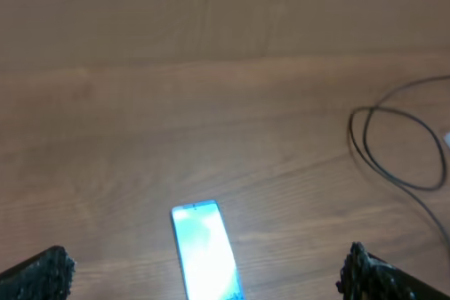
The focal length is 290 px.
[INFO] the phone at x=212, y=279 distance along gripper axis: 0.222 m
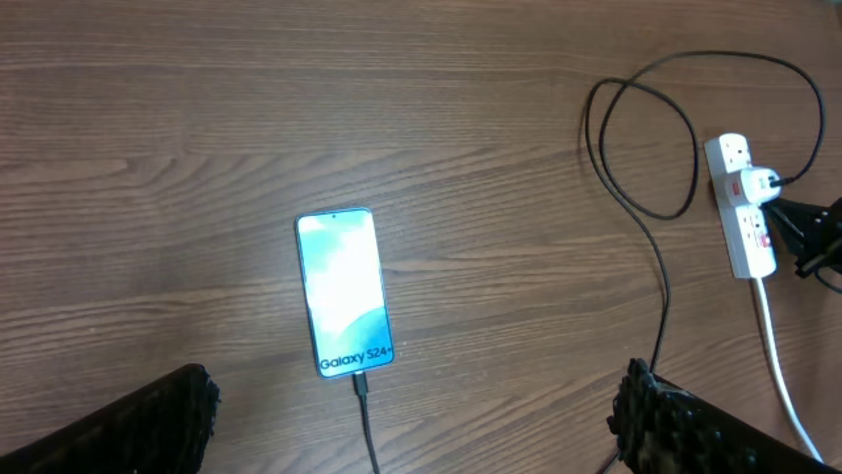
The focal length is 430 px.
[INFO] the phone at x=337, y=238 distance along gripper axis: 0.309 m
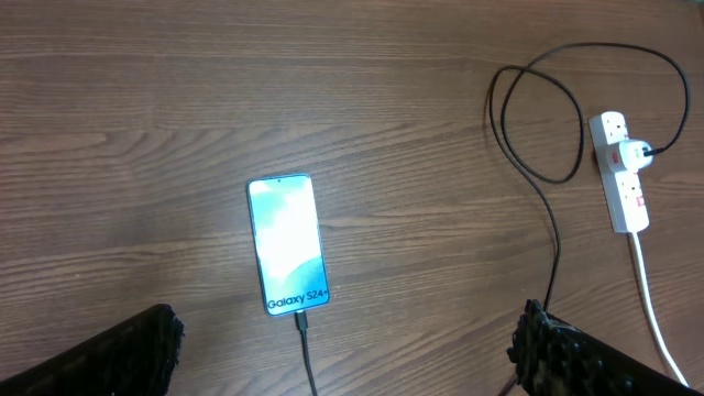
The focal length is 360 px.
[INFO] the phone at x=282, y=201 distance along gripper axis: 0.307 m
